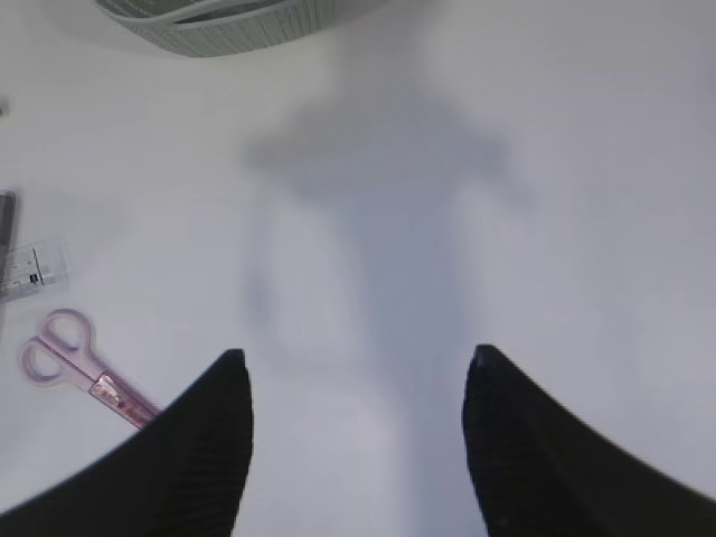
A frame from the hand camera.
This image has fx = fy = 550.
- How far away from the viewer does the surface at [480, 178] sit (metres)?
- Around 0.365 m.
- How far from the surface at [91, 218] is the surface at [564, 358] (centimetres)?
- Around 32.8 cm.
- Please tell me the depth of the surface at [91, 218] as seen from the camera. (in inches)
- Around 14.7 in.
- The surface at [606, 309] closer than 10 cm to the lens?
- No.
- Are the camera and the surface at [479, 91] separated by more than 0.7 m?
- No.
